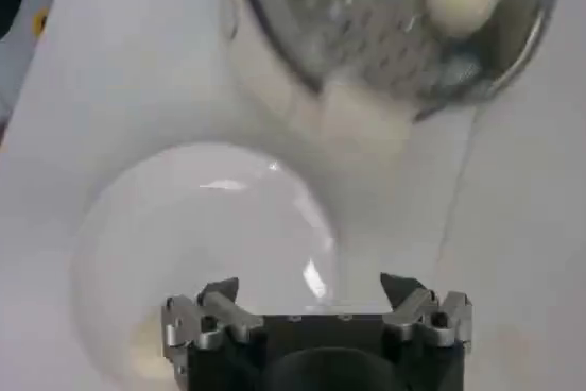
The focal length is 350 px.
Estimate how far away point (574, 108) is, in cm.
43.7
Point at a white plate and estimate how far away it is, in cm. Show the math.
Location: (209, 215)
Edges: (75, 320), (308, 192)
Apparent size = sqrt((308 - 75)^2 + (320 - 192)^2) = 266 px
Actual size: about 29.9 cm
Distance from the camera = focal length * actual size / apparent size = 350 * 29.9 / 266 = 39.3 cm
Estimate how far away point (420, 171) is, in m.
0.54
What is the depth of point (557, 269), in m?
0.40
